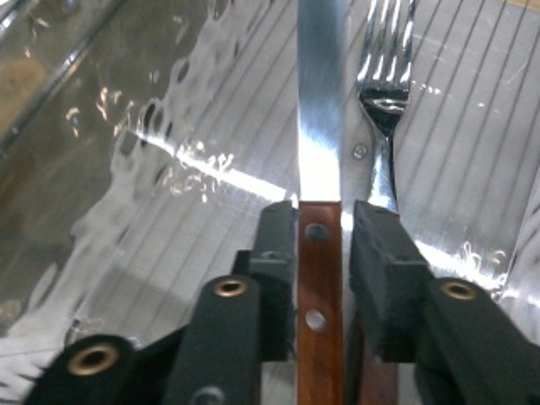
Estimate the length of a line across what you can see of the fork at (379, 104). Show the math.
Real size ≈ 2.1 cm
Endpoints: (360, 103), (405, 106)
Apparent size = √((405 − 360)² + (106 − 103)²) = 45 px
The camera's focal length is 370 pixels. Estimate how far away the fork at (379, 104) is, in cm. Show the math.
Depth = focal length × real size ÷ apparent size = 370 × 2.1 ÷ 45 = 17.3 cm
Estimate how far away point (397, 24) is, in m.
0.19
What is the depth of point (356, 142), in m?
0.17
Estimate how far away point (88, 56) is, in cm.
9.9
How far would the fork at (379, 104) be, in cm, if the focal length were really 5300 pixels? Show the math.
Depth = focal length × real size ÷ apparent size = 5300 × 2.1 ÷ 45 = 247.3 cm
